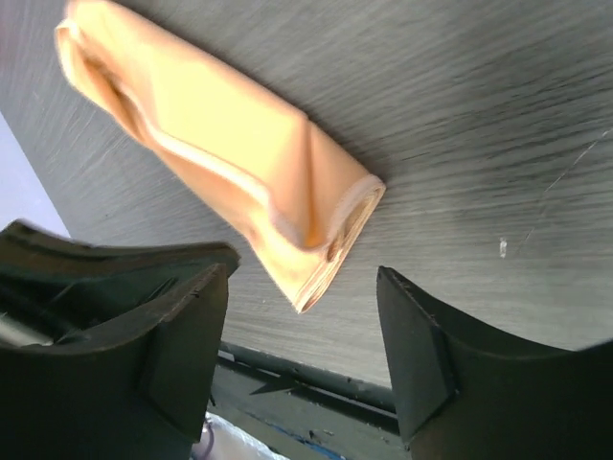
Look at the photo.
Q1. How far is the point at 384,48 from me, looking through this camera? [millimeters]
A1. 147 mm

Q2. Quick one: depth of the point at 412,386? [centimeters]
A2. 10.1 cm

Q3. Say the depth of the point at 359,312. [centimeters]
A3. 22.7 cm

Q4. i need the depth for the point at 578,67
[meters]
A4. 0.111 m

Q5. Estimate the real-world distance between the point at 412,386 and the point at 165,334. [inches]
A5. 2.6 in

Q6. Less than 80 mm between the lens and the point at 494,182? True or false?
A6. False

